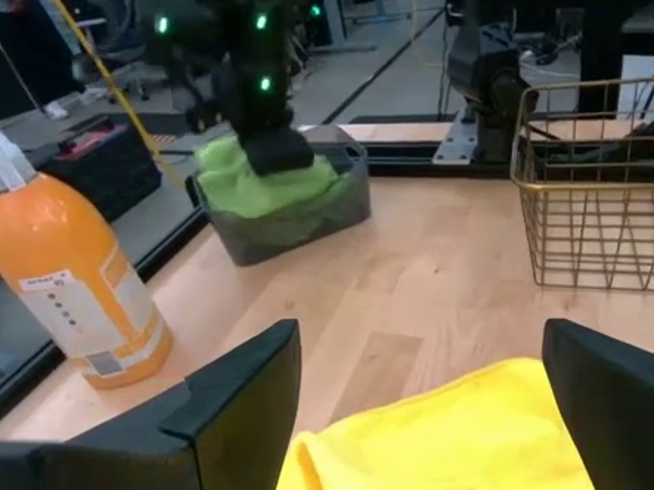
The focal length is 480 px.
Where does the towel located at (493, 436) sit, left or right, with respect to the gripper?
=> right
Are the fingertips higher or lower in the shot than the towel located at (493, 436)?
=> higher
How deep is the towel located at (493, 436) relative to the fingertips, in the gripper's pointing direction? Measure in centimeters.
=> 16.7 cm
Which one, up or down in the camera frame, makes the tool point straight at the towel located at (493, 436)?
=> down
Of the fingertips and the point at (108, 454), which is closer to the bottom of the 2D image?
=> the point at (108, 454)
